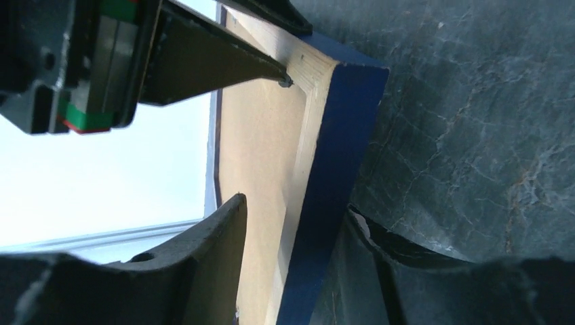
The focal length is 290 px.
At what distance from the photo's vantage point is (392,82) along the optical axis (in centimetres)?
16.5

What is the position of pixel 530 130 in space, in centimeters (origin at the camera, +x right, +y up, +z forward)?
(8.7, 1.2, 10.6)

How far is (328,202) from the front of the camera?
114 millimetres

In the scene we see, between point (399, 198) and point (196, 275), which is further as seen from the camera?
point (399, 198)

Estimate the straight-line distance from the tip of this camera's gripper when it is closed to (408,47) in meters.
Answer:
0.102

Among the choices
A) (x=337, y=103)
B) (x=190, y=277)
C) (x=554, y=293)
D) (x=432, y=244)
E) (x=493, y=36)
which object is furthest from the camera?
(x=432, y=244)

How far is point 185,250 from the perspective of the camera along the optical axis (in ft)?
0.259

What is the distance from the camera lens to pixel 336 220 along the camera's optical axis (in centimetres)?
12.0

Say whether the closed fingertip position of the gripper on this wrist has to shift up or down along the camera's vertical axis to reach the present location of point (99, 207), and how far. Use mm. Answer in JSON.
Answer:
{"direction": "down", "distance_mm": 101}

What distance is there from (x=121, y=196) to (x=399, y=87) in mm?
828

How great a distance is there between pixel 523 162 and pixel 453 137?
1.19 inches

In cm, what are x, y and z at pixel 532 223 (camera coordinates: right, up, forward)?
(8.9, -2.2, 10.7)

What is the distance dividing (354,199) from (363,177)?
0.019 metres

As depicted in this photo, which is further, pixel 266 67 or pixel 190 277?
pixel 266 67

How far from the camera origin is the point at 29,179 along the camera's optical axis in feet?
2.195

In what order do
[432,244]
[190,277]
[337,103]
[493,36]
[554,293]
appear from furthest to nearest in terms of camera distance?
[432,244] → [493,36] → [337,103] → [190,277] → [554,293]

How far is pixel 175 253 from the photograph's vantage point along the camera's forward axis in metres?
0.076

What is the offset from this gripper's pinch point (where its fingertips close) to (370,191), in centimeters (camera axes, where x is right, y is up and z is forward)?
(5.2, 0.0, 3.9)

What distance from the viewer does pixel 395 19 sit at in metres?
0.160

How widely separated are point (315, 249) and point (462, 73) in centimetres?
10.0

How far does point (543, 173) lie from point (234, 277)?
0.121 meters

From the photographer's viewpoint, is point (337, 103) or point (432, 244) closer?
point (337, 103)

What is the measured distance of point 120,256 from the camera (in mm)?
826

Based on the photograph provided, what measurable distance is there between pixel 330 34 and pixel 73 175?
2.456 feet

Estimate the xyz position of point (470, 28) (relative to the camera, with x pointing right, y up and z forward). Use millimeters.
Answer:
(76, 57, 123)

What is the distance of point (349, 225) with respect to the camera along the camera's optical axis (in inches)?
4.09

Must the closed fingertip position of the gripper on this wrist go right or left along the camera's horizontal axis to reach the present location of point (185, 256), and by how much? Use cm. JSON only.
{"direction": "left", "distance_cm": 2.5}
